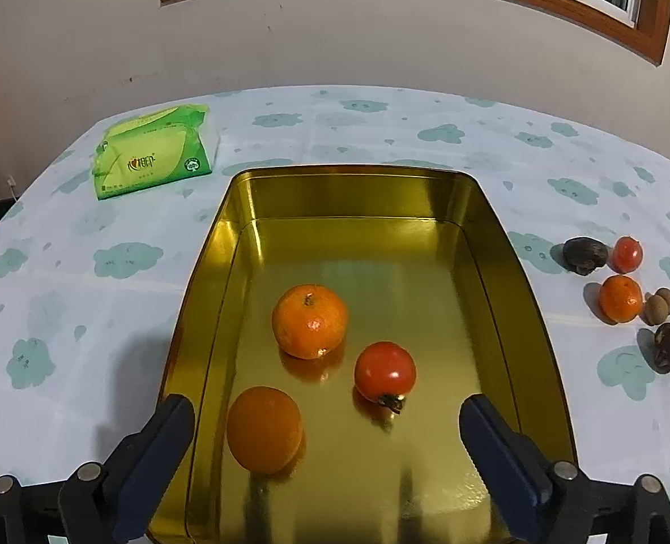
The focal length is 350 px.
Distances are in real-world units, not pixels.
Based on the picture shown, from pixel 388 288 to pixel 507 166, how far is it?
0.784ft

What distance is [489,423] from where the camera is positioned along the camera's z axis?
3.32 inches

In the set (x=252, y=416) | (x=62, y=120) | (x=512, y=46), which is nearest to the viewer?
(x=252, y=416)

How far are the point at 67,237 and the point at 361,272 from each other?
0.29 metres

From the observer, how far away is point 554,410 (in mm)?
126

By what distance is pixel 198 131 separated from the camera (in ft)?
0.98

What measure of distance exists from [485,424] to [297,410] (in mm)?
92

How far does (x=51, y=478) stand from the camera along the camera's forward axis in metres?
0.13

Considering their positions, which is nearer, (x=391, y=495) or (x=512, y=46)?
(x=391, y=495)

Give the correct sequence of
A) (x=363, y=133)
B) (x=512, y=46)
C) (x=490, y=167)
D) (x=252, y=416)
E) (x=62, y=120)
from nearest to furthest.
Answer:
(x=252, y=416), (x=490, y=167), (x=363, y=133), (x=512, y=46), (x=62, y=120)

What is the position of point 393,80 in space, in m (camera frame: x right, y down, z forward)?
(0.167, -0.551, 0.883)

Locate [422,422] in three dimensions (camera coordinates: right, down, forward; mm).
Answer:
(46, 78, 167)

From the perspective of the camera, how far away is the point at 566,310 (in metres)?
0.21

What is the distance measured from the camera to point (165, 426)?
0.262ft

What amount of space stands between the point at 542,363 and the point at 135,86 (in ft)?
4.33

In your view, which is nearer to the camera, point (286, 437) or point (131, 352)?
point (286, 437)

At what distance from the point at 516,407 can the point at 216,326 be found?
0.18 metres

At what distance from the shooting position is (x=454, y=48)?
2.569 feet

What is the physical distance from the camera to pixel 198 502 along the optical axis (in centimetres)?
13.4

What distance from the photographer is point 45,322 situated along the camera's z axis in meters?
0.21

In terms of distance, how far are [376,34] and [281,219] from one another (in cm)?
82.2

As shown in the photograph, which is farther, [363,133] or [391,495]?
[363,133]

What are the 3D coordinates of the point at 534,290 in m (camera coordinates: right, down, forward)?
(0.147, 0.011, 0.228)
